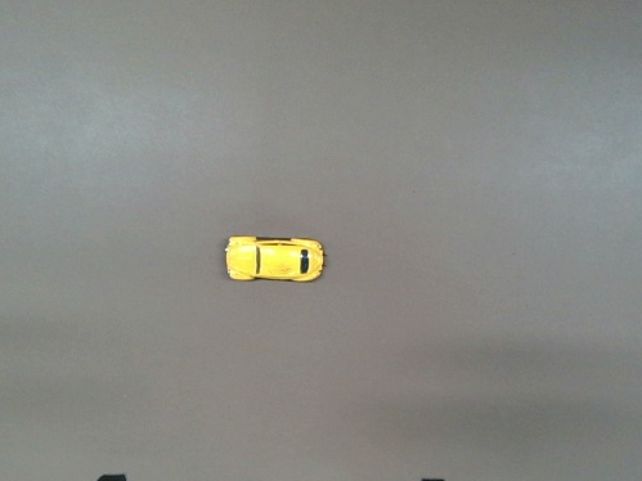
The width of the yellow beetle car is 4.4 cm.
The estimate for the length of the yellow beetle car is 10.7 cm.
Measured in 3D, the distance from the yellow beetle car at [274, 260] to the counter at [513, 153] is 28.2 cm.
